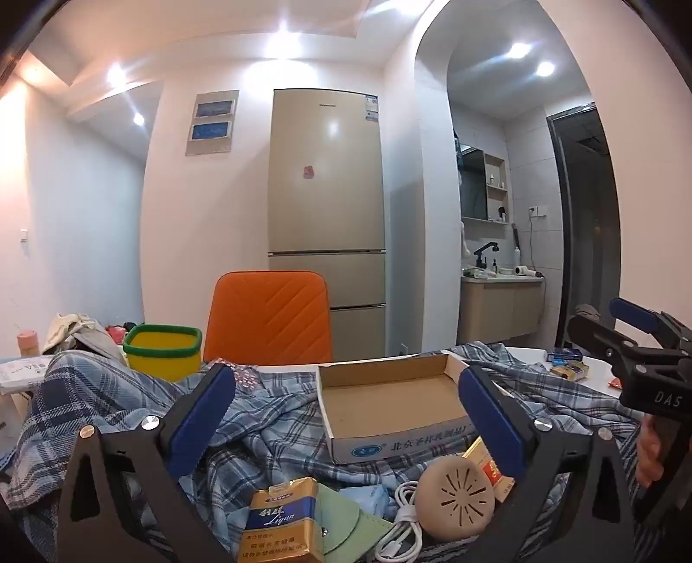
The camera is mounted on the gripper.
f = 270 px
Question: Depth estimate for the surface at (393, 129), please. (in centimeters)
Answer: Approximately 153 centimeters.

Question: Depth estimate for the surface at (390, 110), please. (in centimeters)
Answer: Approximately 153 centimeters.

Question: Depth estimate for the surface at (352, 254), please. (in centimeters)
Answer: Approximately 115 centimeters.

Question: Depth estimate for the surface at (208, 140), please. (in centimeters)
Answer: Approximately 136 centimeters.

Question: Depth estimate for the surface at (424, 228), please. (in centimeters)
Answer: Approximately 131 centimeters.

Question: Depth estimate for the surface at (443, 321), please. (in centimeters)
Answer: Approximately 138 centimeters.

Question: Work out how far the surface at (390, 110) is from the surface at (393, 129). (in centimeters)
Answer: Approximately 17 centimeters.

